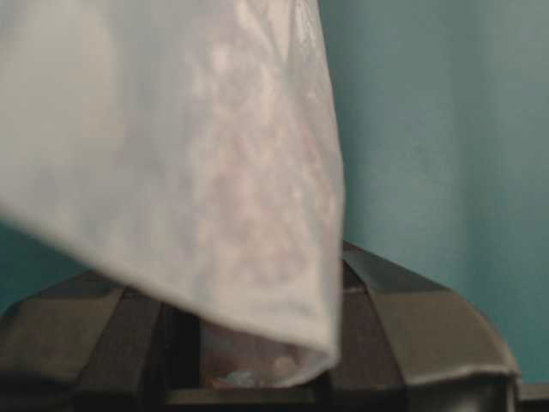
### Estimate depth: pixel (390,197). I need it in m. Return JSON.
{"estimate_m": 0.209}

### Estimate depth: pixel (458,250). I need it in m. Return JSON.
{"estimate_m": 0.202}

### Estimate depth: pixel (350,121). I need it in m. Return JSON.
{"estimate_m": 0.221}

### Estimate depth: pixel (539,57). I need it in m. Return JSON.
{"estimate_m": 0.238}

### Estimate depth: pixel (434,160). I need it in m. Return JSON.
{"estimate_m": 0.216}

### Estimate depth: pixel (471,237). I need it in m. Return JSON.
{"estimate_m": 0.205}

